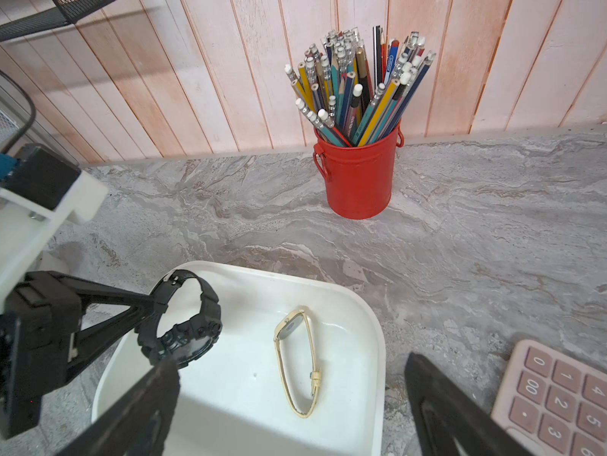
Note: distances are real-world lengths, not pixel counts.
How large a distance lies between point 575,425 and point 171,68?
25.07 inches

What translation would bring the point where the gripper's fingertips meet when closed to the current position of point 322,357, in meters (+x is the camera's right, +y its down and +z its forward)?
(0.022, 0.075, 0.170)

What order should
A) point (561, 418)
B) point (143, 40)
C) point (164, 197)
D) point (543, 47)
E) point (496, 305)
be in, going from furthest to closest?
1. point (164, 197)
2. point (143, 40)
3. point (543, 47)
4. point (496, 305)
5. point (561, 418)

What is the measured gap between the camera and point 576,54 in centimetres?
33.1

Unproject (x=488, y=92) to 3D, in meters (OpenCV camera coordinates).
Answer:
(0.272, -0.185, 0.381)

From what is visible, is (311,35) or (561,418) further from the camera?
(311,35)

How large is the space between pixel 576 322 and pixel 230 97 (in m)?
0.54

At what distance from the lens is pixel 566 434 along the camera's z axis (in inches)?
7.65

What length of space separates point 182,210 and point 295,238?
9.11 inches

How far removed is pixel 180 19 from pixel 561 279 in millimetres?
579

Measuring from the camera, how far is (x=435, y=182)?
367 millimetres

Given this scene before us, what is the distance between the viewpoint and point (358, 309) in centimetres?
24.2

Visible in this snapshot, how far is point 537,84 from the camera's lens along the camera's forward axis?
0.36 m

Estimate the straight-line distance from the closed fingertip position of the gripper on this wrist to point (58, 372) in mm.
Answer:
160

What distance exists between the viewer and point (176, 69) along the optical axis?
43.9 centimetres

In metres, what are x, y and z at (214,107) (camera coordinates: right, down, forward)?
(-0.172, -0.216, 0.482)

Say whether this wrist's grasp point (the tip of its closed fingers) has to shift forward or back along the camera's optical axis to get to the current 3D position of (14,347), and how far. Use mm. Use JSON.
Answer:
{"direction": "forward", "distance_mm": 37}

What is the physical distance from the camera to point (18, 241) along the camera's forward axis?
14.3cm

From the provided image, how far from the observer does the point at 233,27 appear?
381mm

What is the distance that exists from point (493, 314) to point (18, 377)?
0.37m

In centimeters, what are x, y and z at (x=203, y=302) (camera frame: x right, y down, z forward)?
(-9.6, 6.6, 24.1)

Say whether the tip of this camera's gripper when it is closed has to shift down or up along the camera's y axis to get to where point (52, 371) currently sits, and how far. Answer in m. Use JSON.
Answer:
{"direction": "down", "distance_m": 0.030}

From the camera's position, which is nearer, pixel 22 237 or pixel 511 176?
pixel 22 237

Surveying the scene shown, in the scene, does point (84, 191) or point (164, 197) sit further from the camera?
point (164, 197)

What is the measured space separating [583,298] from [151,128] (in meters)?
0.71

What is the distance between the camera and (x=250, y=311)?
311mm

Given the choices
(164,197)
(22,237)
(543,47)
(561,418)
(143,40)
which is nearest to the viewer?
(22,237)
